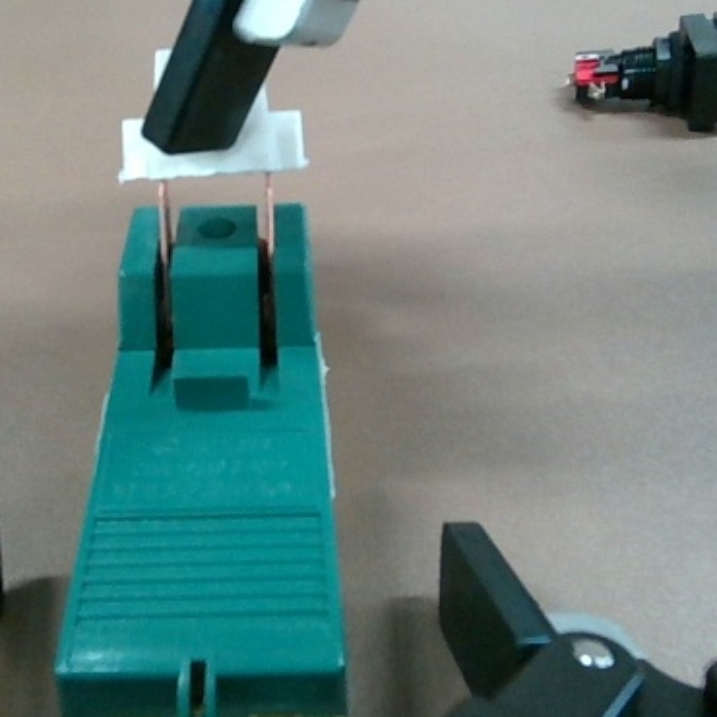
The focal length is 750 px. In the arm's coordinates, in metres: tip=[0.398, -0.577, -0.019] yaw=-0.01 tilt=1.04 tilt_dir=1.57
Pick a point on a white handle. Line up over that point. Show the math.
White handle: pixel (214, 161)
Spot straight below the gripper: (220, 561)
Offset right in the picture ≈ 0.002 m
Offset up in the picture ≈ 0.047 m
Picture right, in the arm's axes = (cos(yaw), sin(yaw)) = (cos(-0.01), sin(-0.01)) = (1.000, -0.010)
Picture up, in the arm's axes = (-sin(yaw), cos(yaw)) = (0.010, 1.000)
Move = offset right × picture right + offset up × picture up = 0.002 × (1.000, -0.010) + 0.047 × (0.010, 1.000) = (0.002, 0.047) m
Target = tip + move = (0.398, -0.577) + (0.002, 0.047) = (0.400, -0.530) m
Distance to move = √(0.002² + 0.047²) = 0.047 m
Lined up to begin with (within 0.02 m)? 0.047 ≥ 0.02, so no
